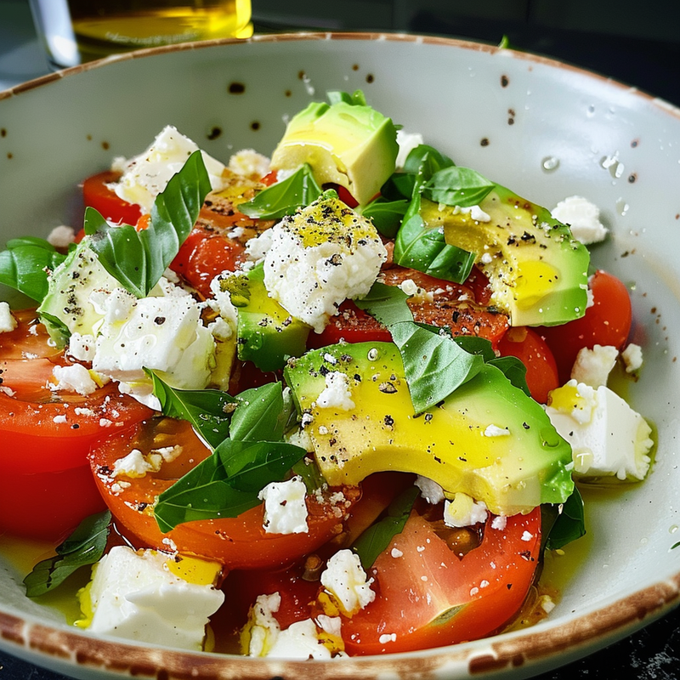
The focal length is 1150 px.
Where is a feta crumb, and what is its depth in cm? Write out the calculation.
Location: (348, 581)
Opposite edges: (335, 553), (360, 609)
Apparent size = sqrt((360 - 335)^2 + (609 - 553)^2) = 61 px
Actual size ≈ 1.3 cm
Depth = focal length * actual size / apparent size = 1150 * 1.3 / 61 = 24.5 cm
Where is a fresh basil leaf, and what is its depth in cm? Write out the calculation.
Location: (160, 231)
Opposite edges: (110, 274), (206, 170)
Apparent size = sqrt((206 - 110)^2 + (274 - 170)^2) = 142 px
Actual size ≈ 3.6 cm
Depth = focal length * actual size / apparent size = 1150 * 3.6 / 142 = 29.2 cm
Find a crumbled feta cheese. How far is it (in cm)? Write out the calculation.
Location: (147, 600)
Opposite edges: (89, 585), (206, 617)
Apparent size = sqrt((206 - 89)^2 + (617 - 585)^2) = 121 px
Actual size ≈ 2.6 cm
Depth = focal length * actual size / apparent size = 1150 * 2.6 / 121 = 24.7 cm
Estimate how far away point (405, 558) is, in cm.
25.7
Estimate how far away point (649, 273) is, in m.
0.322
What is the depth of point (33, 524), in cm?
27.8
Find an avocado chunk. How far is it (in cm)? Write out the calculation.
Location: (433, 439)
Opposite edges: (287, 383), (570, 473)
Apparent size = sqrt((570 - 287)^2 + (473 - 383)^2) = 297 px
Actual size ≈ 6.5 cm
Depth = focal length * actual size / apparent size = 1150 * 6.5 / 297 = 25.2 cm
